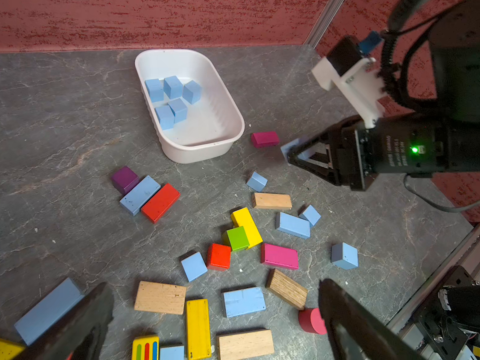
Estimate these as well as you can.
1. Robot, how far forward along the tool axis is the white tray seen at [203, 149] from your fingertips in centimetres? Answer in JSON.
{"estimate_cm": 26.9}
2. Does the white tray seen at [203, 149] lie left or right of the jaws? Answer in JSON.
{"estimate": "left"}
